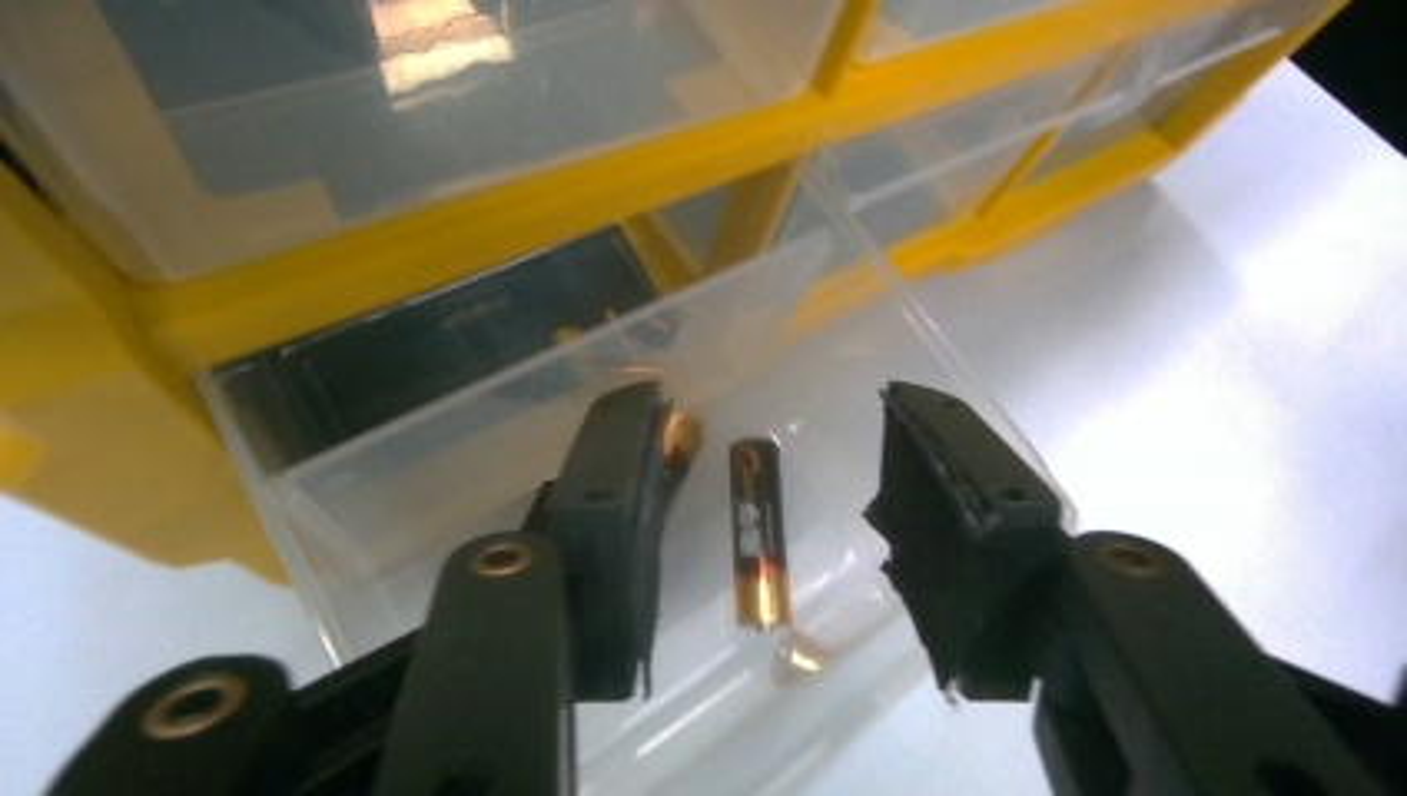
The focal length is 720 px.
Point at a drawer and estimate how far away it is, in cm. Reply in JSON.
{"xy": [416, 449], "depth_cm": 12.9}
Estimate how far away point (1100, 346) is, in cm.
28.9
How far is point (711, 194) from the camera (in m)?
0.188
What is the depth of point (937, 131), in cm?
17.2
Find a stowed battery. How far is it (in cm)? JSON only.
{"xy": [758, 532], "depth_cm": 18.7}
